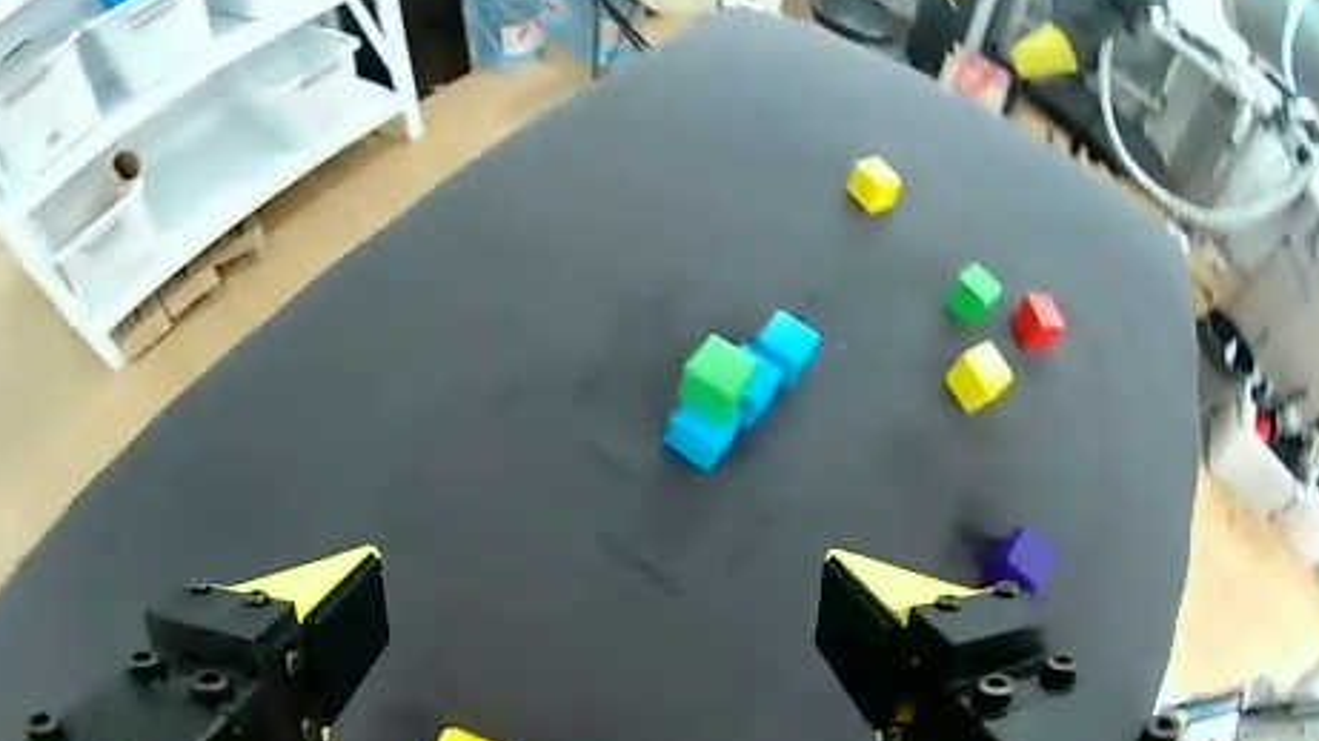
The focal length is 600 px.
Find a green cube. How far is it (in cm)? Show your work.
Location: (716, 376)
Endpoints: (700, 409), (732, 345)
Apparent size = sqrt((732 - 700)^2 + (409 - 345)^2) = 72 px
Real size ≈ 3.7 cm
Distance from the camera = focal length * real size / apparent size = 600 * 3.7 / 72 = 30.8 cm
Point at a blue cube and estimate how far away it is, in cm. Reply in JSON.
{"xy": [696, 439], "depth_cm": 32.0}
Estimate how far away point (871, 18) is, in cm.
171.1
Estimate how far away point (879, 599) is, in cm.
8.3
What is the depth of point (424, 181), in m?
1.589
